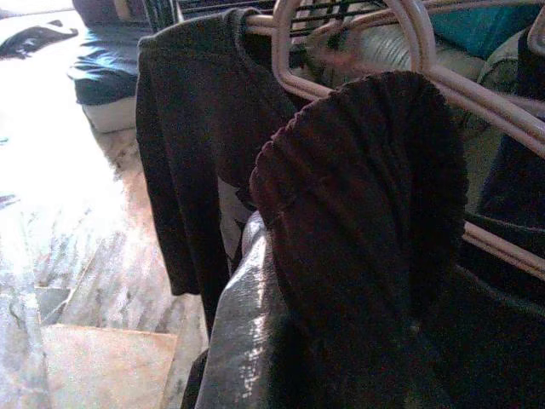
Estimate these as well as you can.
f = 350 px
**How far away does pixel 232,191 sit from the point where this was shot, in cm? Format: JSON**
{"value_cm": 27.0}

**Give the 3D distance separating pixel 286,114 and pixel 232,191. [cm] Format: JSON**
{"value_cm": 10.3}

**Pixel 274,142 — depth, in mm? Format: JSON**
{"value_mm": 68}

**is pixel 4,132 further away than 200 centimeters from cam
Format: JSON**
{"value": false}

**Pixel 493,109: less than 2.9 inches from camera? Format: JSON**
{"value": false}

